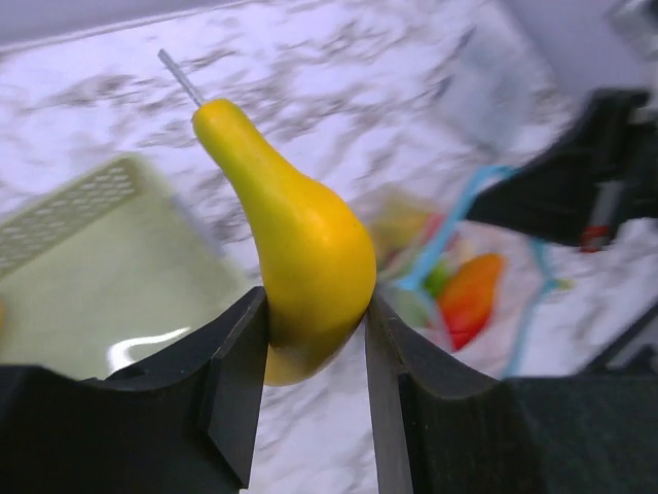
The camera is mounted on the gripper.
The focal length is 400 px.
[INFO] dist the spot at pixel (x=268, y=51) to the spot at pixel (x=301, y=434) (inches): 20.2
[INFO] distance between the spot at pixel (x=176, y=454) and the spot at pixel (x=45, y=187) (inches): 19.3
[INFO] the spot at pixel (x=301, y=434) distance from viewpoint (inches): 17.6
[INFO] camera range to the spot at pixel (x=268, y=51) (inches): 22.8
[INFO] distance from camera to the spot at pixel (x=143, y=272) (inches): 17.5
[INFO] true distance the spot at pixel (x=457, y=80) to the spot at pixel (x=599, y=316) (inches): 16.7
